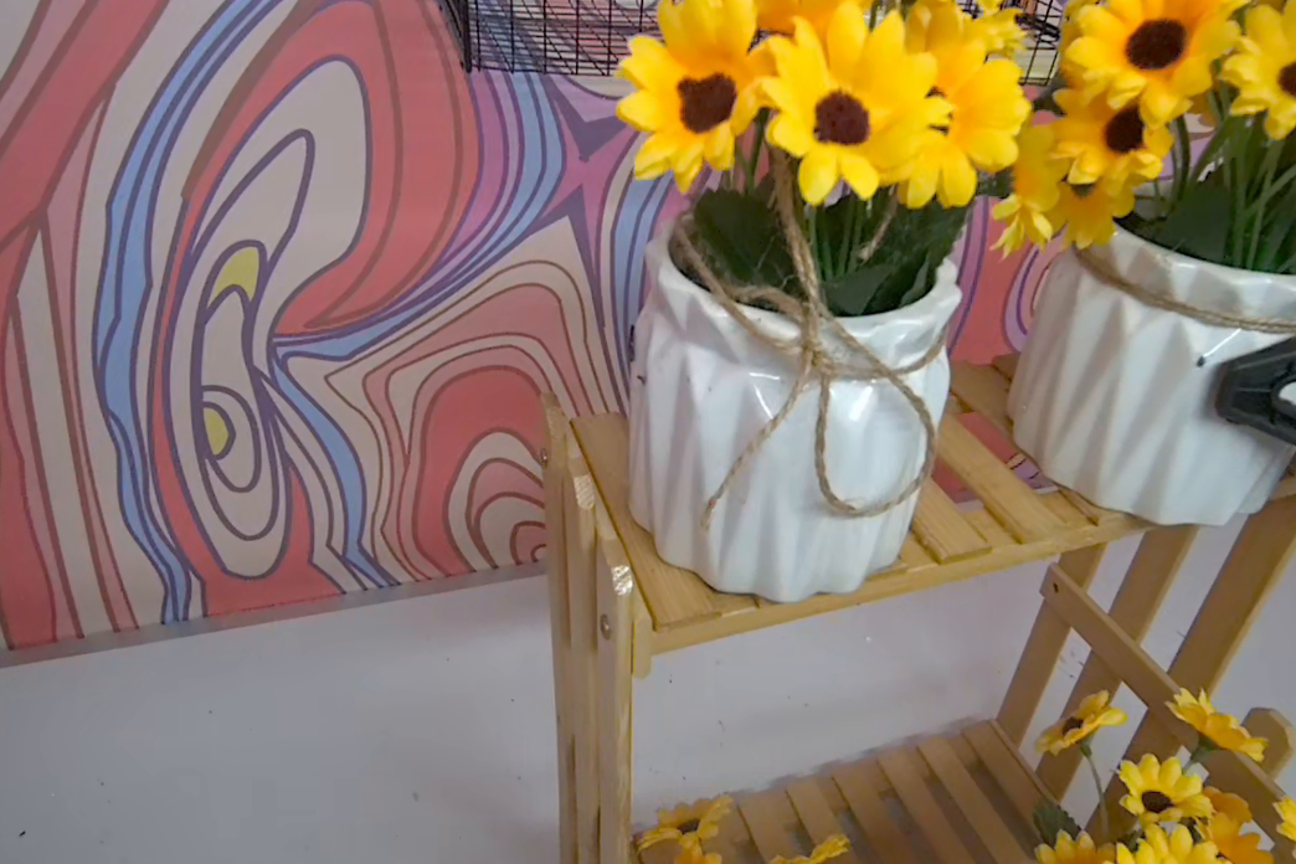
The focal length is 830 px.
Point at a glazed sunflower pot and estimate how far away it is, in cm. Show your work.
Position in the image: (1117, 423)
Opposite edges: (1140, 516), (1217, 264)
Size in the image = sqrt((1217 - 1140)^2 + (516 - 264)^2) = 264 px
True size ≈ 7.8 cm
Distance = focal length * true size / size in the image = 830 * 7.8 / 264 = 24.5 cm
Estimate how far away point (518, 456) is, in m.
0.641
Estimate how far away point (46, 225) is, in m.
0.464
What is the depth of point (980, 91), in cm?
17.5
